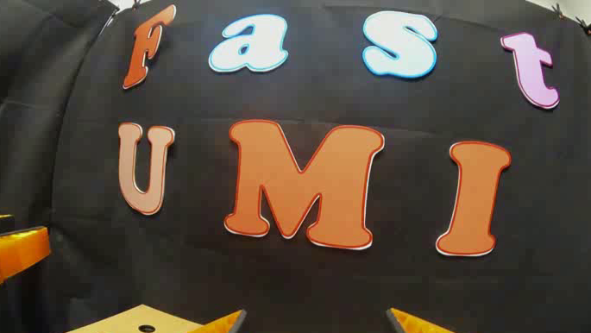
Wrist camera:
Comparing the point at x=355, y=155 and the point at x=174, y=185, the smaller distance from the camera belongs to the point at x=355, y=155.
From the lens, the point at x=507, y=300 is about five hundred twenty-nine millimetres away.
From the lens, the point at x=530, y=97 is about five hundred seventy-six millimetres away.
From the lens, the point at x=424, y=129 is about six hundred thirty-four millimetres away.
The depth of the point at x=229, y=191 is seven hundred three millimetres.
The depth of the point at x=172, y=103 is seven hundred eighty-three millimetres.
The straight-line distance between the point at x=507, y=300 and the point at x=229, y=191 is eight hundred seventy-four millimetres.
